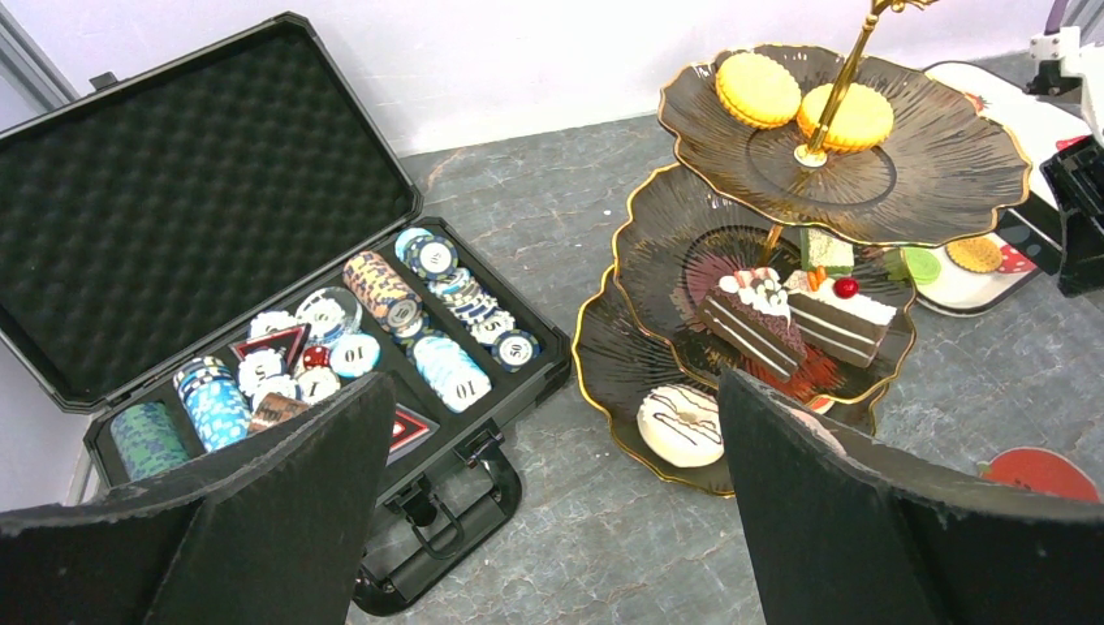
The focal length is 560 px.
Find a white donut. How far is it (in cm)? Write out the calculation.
Position in the image: (676, 416)
Edges: (673, 385), (685, 467)
Size in pixels = sqrt((685 - 673)**2 + (467 - 385)**2) = 83 px
True size ~ 6.1 cm
Depth = focal length * true size / size in pixels = 560 * 6.1 / 83 = 41.2 cm
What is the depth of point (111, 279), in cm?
45.7
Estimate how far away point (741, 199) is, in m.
0.241
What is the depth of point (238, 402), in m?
0.425
